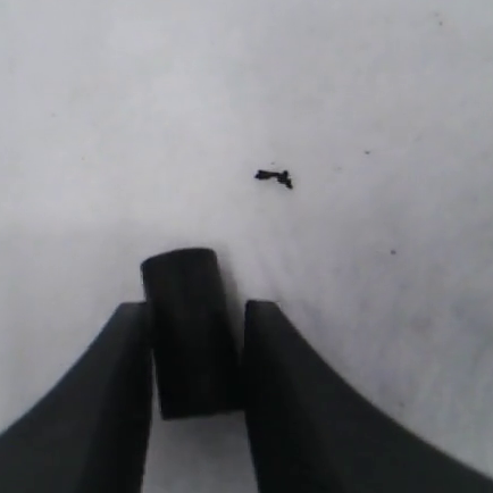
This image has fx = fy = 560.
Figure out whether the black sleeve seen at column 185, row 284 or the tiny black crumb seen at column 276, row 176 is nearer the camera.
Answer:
black sleeve
